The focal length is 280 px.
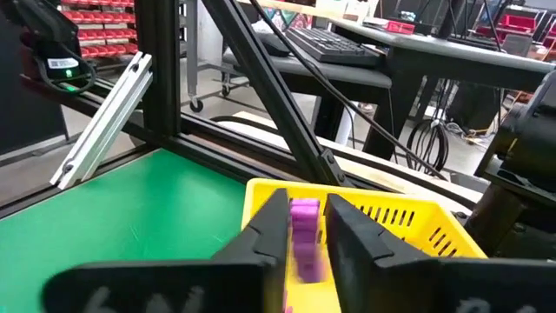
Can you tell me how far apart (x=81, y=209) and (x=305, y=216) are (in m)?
0.22

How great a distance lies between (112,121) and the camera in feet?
0.88

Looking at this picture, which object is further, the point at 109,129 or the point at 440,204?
the point at 109,129

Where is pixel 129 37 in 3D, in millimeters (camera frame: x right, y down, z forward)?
(-1419, -1114, 2607)

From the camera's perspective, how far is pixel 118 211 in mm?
240

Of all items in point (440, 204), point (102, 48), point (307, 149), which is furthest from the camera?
point (102, 48)

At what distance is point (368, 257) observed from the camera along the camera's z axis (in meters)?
0.07

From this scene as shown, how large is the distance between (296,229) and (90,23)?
2.94m

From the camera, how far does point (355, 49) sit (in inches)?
25.58

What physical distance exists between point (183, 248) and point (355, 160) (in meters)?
0.24

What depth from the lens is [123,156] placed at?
1.003ft

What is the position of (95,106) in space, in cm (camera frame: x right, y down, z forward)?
(-24.2, -6.6, 36.4)

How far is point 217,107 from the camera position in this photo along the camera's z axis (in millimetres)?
2657

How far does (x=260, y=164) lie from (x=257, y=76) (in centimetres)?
11.1

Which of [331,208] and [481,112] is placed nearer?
[331,208]

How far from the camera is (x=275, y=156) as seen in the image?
0.33 meters

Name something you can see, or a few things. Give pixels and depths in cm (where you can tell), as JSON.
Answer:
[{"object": "purple trinket", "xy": [303, 228], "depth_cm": 10.6}, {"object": "yellow bin", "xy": [373, 216]}]

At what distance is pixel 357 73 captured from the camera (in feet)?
1.93
